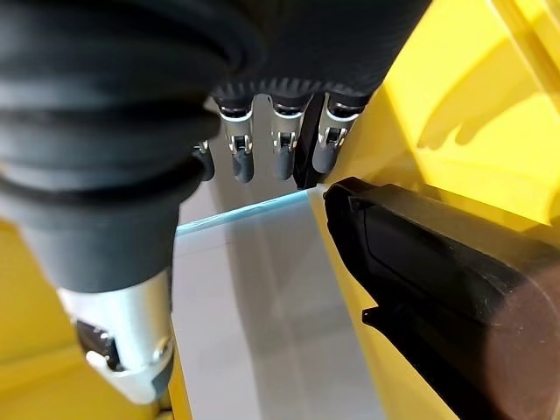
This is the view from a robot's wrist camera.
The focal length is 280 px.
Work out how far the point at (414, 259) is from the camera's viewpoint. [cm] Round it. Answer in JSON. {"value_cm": 21}
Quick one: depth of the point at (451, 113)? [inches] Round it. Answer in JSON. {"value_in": 8}
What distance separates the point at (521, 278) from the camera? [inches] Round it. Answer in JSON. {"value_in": 5}
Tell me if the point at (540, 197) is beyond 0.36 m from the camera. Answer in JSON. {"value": false}
